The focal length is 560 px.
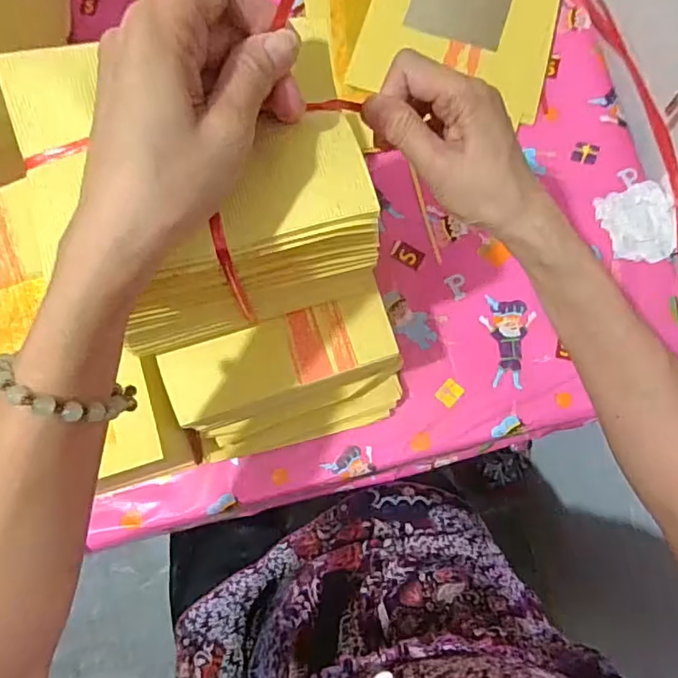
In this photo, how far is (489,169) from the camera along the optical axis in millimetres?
318

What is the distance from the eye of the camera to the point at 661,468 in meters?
0.338

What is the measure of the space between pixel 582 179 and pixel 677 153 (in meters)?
0.075

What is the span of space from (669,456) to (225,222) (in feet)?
0.970

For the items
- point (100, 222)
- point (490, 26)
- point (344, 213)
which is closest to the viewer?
point (100, 222)

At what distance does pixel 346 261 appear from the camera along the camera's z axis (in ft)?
1.065

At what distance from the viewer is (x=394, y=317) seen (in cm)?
48.4

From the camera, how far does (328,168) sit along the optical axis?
0.932ft

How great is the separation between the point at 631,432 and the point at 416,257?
232 mm

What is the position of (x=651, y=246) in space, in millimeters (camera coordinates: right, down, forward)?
(272, -79, 484)

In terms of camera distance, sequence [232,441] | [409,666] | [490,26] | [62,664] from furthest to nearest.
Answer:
1. [62,664]
2. [490,26]
3. [232,441]
4. [409,666]

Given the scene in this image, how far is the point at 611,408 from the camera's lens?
34.9 cm

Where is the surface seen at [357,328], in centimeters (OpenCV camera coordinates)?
(1.4, -0.6, 39.2)

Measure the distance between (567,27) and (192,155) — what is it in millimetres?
458

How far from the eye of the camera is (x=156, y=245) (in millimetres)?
230

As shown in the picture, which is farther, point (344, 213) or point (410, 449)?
point (410, 449)

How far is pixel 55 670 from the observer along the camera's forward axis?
1091 millimetres

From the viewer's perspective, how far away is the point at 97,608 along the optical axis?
43.93 inches

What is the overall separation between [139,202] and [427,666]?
1.010 feet

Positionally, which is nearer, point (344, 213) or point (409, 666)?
point (344, 213)

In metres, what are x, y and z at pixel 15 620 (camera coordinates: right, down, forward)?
(-0.144, 0.126, 0.243)

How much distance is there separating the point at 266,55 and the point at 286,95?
20 mm

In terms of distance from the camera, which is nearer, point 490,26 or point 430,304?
point 430,304
